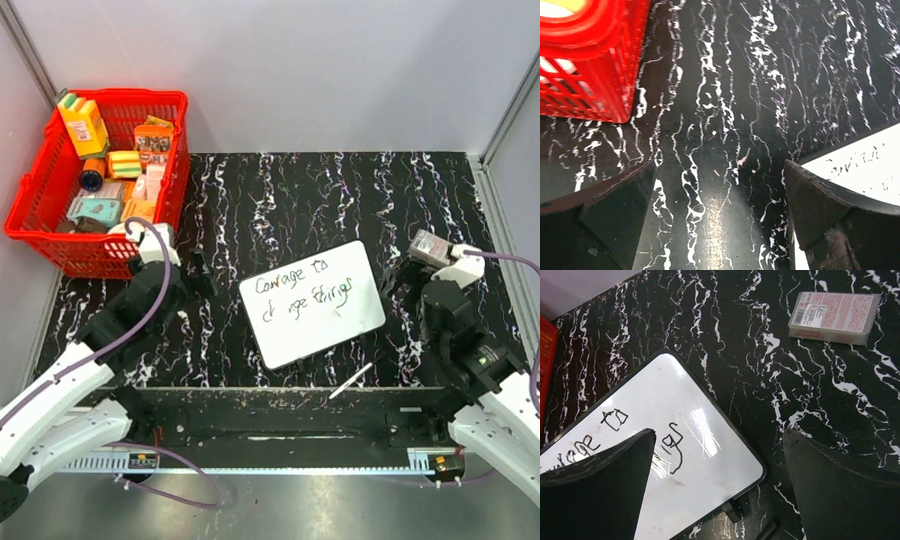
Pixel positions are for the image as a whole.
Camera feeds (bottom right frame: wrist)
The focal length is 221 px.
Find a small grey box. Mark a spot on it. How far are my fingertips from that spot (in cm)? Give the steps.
Where the fingertips would meet: pixel (719, 436), depth ≈ 14.9 cm
Small grey box: pixel (833, 311), depth ≈ 31.9 cm
Forward = object depth - fingertip depth = 31.9 - 14.9 = 17.0 cm
Right of the fingertips ≈ 16.5 cm
Down from the fingertips ≈ -16.0 cm
Total distance = √(forward² + right² + down²) = √(17.0² + 16.5² + (-16.0)²) = 28.6 cm
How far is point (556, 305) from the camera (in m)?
0.633
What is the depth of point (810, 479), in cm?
10.4
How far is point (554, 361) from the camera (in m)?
0.598
